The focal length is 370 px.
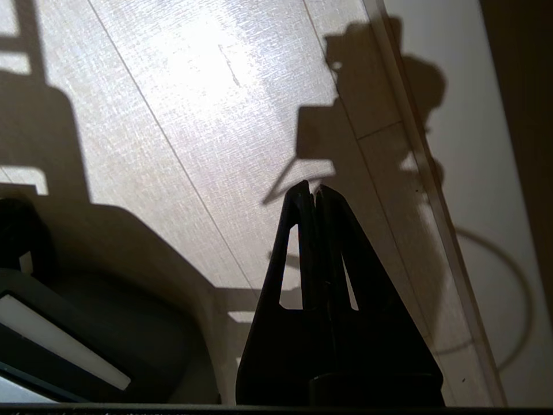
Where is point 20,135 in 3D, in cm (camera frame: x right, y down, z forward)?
(-29.6, -8.3, 43.9)

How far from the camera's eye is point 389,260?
0.494m

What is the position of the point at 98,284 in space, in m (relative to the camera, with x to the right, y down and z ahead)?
(-0.235, 0.102, 0.499)

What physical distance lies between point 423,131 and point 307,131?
13.0cm

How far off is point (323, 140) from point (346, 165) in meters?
0.042

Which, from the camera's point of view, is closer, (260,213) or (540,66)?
(540,66)

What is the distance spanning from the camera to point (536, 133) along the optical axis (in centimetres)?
35.2

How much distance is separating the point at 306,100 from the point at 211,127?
114 mm

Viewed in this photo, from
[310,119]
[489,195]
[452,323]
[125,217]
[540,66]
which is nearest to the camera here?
[540,66]

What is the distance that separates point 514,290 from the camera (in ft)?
1.405

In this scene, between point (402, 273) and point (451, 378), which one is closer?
point (402, 273)

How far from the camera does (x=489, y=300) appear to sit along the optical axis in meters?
0.433

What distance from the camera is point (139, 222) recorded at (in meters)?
0.479

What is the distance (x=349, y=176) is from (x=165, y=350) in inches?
11.29

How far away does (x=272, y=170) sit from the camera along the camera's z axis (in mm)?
451

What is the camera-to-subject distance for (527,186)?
0.375m

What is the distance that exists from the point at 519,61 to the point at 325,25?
0.188 metres

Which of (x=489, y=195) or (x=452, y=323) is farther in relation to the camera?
(x=452, y=323)

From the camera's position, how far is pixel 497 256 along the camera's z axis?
1.340 feet

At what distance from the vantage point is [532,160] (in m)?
0.363

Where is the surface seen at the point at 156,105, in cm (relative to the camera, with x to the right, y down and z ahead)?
(-13.4, -11.5, 42.5)

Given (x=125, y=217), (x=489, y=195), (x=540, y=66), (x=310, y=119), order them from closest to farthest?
(x=540, y=66) → (x=489, y=195) → (x=310, y=119) → (x=125, y=217)
